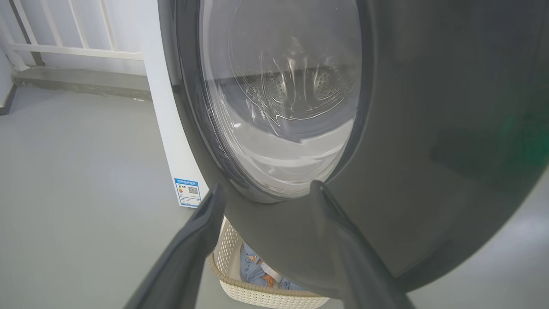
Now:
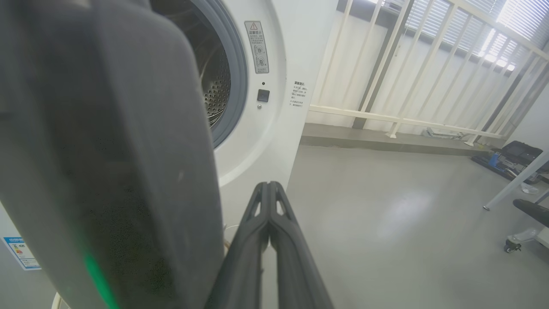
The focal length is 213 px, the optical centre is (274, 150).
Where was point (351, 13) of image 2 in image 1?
out of view
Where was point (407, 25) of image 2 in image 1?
out of view
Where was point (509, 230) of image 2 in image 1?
out of view
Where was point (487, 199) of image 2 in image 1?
out of view
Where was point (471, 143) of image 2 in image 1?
out of view
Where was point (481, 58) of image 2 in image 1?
out of view
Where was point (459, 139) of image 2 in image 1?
out of view
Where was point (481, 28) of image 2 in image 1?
out of view
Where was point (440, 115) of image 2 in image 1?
out of view
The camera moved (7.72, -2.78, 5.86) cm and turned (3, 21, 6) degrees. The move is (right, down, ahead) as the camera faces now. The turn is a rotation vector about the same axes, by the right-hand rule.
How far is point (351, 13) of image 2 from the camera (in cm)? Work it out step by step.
Same point in image 1: out of view, so can't triangulate
Depth by eye ≈ 115.7 cm
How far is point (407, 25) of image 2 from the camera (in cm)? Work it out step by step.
Same point in image 1: out of view, so can't triangulate
Depth by eye ≈ 122.7 cm
